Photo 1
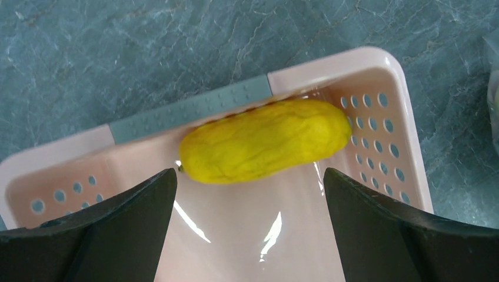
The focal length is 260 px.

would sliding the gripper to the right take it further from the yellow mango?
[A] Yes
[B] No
[B] No
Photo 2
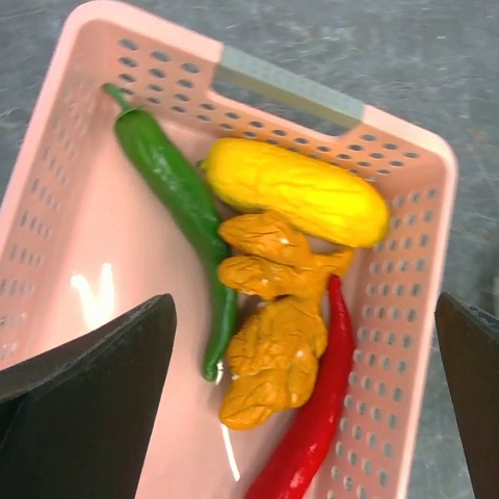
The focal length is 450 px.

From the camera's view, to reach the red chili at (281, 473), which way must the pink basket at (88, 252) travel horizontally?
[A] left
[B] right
[B] right
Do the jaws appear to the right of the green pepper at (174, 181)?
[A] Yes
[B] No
[A] Yes
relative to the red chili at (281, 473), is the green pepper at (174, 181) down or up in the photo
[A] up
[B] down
[A] up
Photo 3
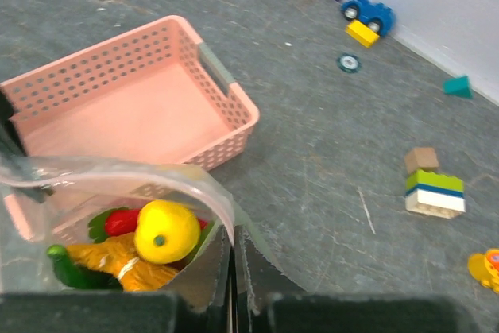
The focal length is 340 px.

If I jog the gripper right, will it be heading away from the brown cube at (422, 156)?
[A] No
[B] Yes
[A] No
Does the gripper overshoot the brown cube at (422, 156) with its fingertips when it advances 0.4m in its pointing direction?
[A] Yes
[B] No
[A] Yes
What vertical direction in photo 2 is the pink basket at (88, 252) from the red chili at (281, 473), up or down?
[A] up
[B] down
[A] up
